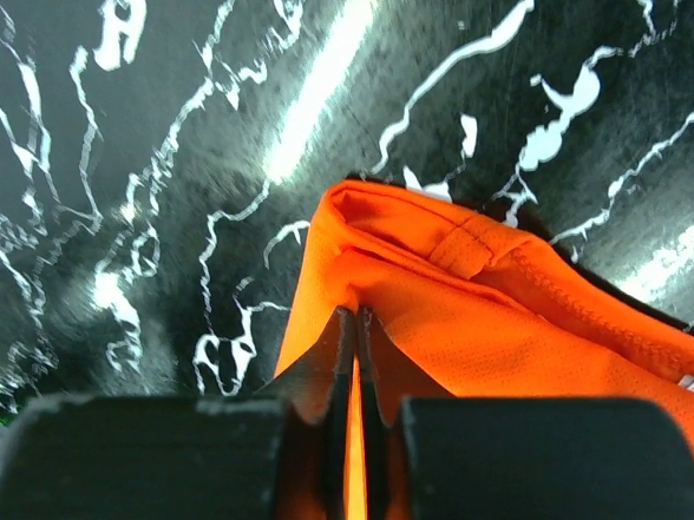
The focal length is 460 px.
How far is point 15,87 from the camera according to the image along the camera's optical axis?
17.1 centimetres

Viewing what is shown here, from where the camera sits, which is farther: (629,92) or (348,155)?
(348,155)

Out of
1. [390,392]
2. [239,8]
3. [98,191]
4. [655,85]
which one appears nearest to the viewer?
[390,392]

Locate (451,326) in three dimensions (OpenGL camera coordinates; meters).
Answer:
(0.032, -0.020, -0.140)

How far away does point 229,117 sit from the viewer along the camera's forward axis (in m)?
0.149

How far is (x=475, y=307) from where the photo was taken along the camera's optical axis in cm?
13.9

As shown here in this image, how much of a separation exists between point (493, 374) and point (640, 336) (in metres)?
0.045

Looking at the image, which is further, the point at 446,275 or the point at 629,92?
the point at 446,275

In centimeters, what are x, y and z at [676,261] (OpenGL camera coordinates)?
(9.4, 0.0, -12.7)

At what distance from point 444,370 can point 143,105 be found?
132 mm

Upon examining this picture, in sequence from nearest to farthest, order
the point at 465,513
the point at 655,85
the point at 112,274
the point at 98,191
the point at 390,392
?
the point at 465,513
the point at 390,392
the point at 655,85
the point at 98,191
the point at 112,274

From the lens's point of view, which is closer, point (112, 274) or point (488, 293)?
point (488, 293)

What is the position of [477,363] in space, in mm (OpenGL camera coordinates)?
(40, -32, -140)

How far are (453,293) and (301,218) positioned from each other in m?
0.057

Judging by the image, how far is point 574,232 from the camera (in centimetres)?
13.3

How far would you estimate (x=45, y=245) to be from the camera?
0.684 ft

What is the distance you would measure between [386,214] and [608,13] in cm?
7.6

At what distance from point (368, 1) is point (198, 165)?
0.260ft

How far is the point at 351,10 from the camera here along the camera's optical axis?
123 millimetres

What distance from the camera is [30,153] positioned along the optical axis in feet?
0.604

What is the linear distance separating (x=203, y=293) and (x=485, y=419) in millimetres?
173

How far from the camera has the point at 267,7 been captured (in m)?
0.129

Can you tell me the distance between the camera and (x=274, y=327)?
189 millimetres
